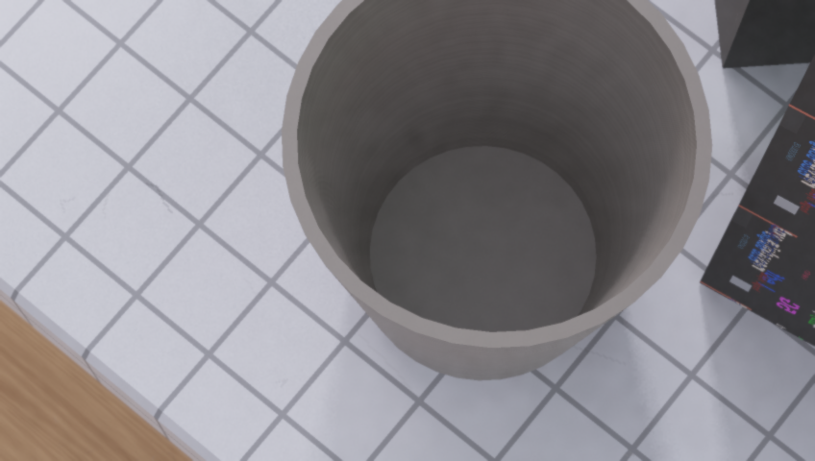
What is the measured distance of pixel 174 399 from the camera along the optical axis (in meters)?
0.481

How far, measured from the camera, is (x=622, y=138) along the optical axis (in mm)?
452

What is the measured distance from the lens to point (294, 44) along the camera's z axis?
50.5cm

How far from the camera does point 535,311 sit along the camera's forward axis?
48.2 cm

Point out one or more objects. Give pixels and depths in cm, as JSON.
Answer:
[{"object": "cup", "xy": [495, 169], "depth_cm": 49.2}]

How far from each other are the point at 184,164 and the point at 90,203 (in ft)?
0.077

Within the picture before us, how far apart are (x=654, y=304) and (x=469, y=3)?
0.094 meters

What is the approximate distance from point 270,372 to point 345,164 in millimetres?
59

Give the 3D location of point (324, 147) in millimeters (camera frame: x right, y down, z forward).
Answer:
(-17, -17, 432)

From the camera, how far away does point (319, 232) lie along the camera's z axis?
0.402m

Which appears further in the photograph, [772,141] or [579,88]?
[579,88]

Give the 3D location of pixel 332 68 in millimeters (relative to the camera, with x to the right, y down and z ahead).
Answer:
(-15, -32, 422)

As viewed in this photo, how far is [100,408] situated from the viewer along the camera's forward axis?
134.5 cm

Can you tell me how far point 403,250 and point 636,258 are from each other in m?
0.071

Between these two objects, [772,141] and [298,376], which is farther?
[298,376]

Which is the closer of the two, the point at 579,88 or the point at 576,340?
the point at 576,340

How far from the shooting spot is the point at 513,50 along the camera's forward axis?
0.452 m

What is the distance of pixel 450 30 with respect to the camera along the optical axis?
0.443 m
